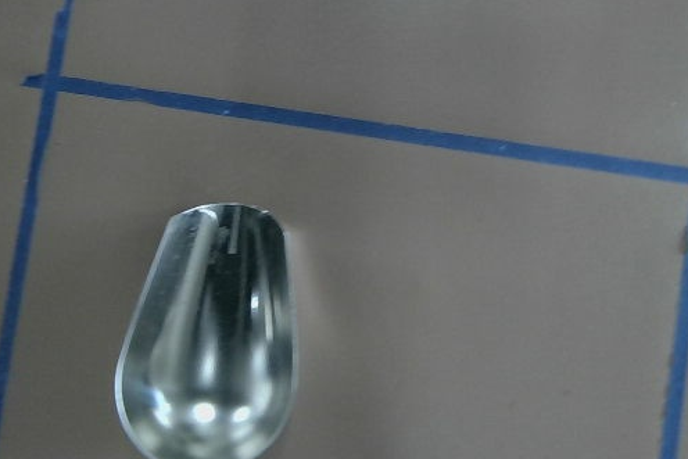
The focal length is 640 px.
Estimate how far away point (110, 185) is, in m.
0.401
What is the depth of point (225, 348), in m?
0.360
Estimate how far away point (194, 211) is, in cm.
38.3
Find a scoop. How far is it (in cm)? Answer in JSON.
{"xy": [210, 334], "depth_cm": 36.1}
